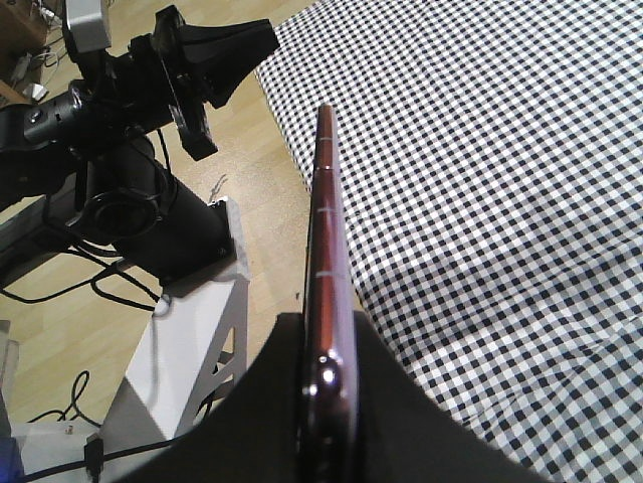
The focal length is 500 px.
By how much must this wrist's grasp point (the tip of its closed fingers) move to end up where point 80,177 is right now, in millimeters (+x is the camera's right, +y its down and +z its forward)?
(-208, -70, 304)

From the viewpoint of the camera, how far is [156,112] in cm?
40.3

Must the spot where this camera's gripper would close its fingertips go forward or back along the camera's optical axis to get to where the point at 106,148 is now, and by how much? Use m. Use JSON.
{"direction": "forward", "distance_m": 0.292}

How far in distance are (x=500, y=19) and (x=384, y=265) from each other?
538mm

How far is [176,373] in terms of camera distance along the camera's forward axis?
1.703 ft

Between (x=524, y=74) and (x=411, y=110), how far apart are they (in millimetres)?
196

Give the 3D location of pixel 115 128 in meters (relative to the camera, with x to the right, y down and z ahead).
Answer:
(-0.170, -0.078, 0.405)

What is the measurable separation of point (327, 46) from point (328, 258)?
1119 millimetres

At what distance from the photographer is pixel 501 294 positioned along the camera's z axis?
688 mm

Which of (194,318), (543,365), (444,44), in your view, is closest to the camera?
(194,318)

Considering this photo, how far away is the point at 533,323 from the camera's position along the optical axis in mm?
657

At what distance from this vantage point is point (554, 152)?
29.60 inches

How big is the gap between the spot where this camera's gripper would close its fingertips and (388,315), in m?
0.619

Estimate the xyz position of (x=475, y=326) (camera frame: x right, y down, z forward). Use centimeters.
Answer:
(20.4, 13.9, 67.9)

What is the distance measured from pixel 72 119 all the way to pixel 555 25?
82.2 centimetres

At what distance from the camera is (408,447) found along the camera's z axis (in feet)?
0.216

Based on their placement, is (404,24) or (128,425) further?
(404,24)

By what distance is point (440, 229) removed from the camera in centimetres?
76.1

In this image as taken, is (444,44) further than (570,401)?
Yes

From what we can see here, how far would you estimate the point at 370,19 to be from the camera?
112.0 cm

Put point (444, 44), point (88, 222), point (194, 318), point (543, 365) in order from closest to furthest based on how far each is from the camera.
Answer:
point (88, 222) → point (194, 318) → point (543, 365) → point (444, 44)

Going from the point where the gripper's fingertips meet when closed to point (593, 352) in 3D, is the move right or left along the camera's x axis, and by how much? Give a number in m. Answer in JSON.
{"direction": "right", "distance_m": 0.302}

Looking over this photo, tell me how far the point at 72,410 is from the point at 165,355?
115.2 centimetres

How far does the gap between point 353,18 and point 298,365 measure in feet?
3.827

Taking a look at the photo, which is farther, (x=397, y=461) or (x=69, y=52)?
(x=69, y=52)

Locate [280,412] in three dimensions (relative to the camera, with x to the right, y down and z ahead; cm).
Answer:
(-0.7, 2.9, 7.7)

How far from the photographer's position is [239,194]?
65.19 inches
